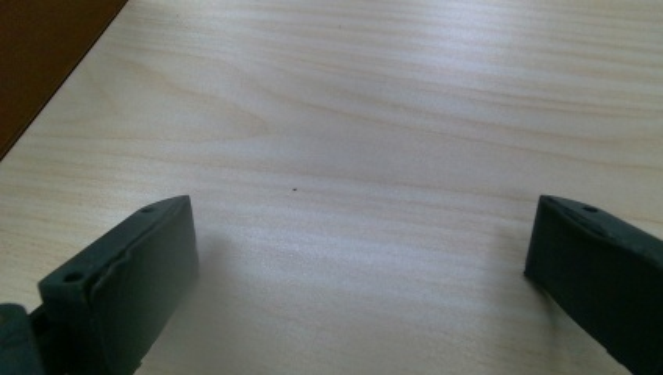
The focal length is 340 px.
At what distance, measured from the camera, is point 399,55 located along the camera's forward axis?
0.14 metres

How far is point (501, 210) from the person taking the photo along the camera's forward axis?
0.10 metres

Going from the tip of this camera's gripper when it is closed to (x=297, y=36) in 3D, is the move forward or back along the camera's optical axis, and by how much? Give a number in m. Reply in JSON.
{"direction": "forward", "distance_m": 0.028}

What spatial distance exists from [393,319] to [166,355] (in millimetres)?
60

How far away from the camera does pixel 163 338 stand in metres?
0.09

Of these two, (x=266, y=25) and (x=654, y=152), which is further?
(x=266, y=25)

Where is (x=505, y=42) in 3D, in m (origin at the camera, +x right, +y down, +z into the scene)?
(0.072, -0.060, 0.140)

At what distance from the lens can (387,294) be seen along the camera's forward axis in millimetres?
94

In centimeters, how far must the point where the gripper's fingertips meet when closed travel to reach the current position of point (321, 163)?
1.9

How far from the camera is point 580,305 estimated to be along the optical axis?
0.07 metres

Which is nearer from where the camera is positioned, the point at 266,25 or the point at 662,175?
the point at 662,175

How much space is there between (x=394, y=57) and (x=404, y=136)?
3.9cm

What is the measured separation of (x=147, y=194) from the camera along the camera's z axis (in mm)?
108

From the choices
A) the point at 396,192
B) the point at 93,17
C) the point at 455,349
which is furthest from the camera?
the point at 93,17

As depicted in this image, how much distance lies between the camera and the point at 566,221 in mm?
72

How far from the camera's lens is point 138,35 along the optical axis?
0.14 meters

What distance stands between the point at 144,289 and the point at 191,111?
0.253 feet

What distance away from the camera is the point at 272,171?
112mm

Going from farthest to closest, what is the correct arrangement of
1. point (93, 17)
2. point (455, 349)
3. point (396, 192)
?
1. point (93, 17)
2. point (396, 192)
3. point (455, 349)

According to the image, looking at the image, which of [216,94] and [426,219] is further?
[216,94]

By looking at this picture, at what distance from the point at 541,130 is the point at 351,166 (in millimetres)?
69

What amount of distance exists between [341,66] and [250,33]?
1.66 inches

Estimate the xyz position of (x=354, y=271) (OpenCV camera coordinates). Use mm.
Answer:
(7, 24, 97)

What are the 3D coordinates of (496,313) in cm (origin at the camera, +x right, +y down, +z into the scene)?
(4.5, 3.4, 9.2)

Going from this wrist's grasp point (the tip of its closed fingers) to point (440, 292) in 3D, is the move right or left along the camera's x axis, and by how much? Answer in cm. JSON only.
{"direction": "right", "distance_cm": 2.1}

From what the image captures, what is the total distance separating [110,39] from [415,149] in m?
0.13

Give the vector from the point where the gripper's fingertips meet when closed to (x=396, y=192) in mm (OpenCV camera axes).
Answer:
(12, -5, -4)
